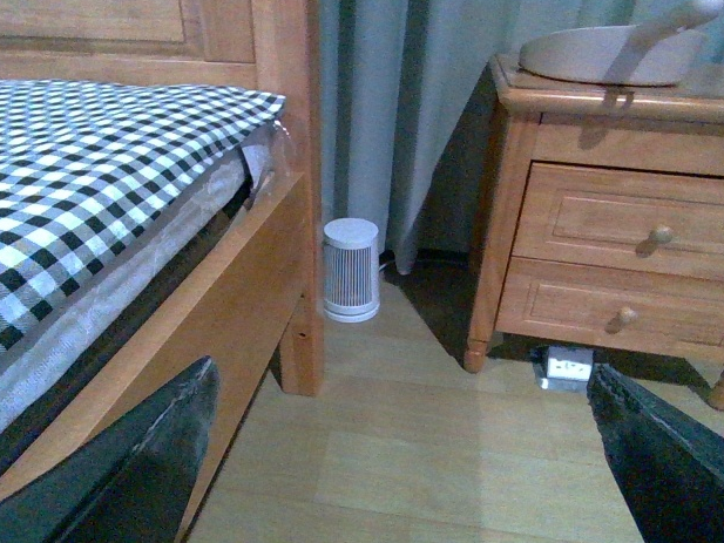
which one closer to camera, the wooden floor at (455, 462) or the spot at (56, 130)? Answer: The spot at (56, 130), by the look of it.
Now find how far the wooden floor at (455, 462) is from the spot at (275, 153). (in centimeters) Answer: I'd say 51.9 centimeters.
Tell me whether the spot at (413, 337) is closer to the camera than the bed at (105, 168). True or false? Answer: false
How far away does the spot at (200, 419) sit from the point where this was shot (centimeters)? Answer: Somewhere near 9.2 centimeters.
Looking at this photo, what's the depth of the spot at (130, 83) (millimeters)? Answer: Around 559 millimeters.
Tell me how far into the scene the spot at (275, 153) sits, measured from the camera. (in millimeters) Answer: 540 millimeters from the camera.
